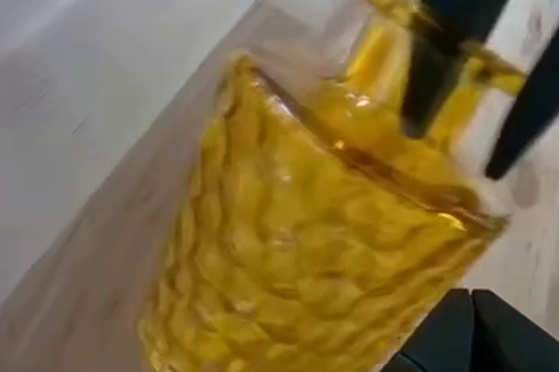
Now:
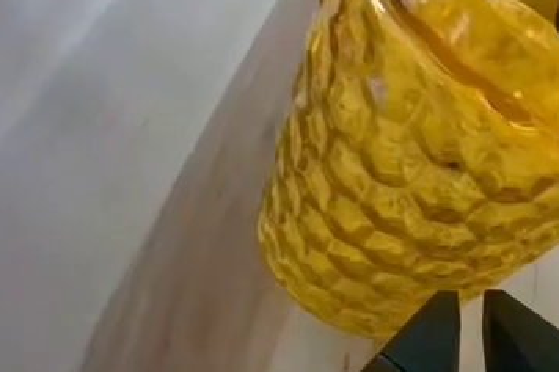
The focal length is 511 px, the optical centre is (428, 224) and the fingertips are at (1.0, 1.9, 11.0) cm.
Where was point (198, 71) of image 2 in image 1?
[146, 80]
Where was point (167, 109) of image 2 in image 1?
[110, 109]
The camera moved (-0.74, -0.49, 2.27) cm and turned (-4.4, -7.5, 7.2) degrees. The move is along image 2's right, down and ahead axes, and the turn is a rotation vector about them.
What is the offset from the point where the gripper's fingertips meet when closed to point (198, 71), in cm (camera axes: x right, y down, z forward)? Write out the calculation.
In image 1: (146, 80)
Lens distortion: small
Without the rotation = (146, 80) rotated by (4.4, 7.5, -7.2) degrees = (206, 79)
Disparity in x = 206 - 198 = 8 px, too small to triangulate
Depth ≈ 16.5 cm
Right of the camera = (x - centre x) * depth / focal length = (198 - 428) * 16.5 / 511 = -7.4 cm
Down from the camera = (y - centre y) * depth / focal length = (71 - 224) * 16.5 / 511 = -4.9 cm
From the fingertips = (right, down, depth) - fingertips = (-7.4, -4.9, 16.5) - (1.0, 1.9, 11.0) = (-8.4, -6.8, 5.5) cm
If I closed now, would that point be between the fingertips? no
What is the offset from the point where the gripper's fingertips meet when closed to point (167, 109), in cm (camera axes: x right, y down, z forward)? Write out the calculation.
In image 1: (110, 109)
Lens distortion: small, but there's too little parallax to triangulate reliably
Depth ≈ 15.6 cm
Right of the camera ≈ -8.1 cm
Down from the camera ≈ -3.6 cm
From the fingertips = (right, down, depth) - fingertips = (-8.1, -3.6, 15.6) - (1.0, 1.9, 11.0) = (-9.1, -5.5, 4.6) cm
If I closed now, would that point be between the fingertips? no
